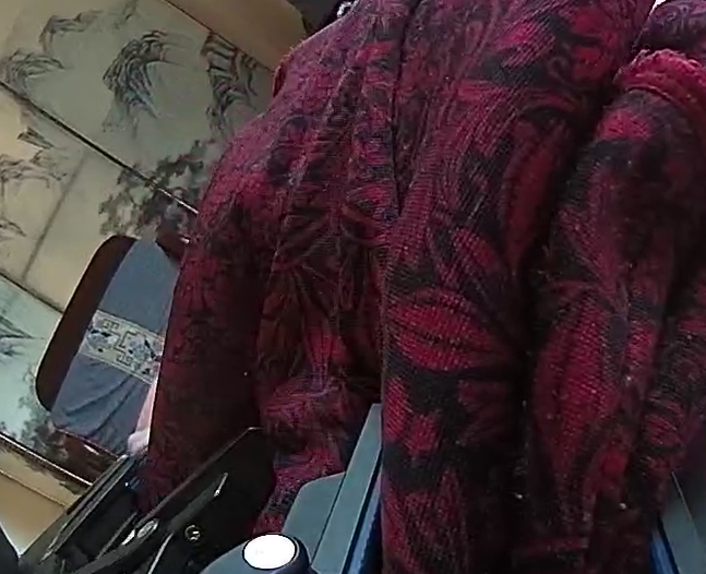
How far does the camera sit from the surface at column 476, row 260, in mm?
Approx. 86 mm
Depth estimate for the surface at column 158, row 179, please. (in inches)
Approx. 78.7 in
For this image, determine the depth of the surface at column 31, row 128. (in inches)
Approx. 73.1 in
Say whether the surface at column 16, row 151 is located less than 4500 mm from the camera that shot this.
Yes
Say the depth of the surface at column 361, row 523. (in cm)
Approx. 8.8 cm
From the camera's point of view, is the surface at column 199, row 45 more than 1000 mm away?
Yes
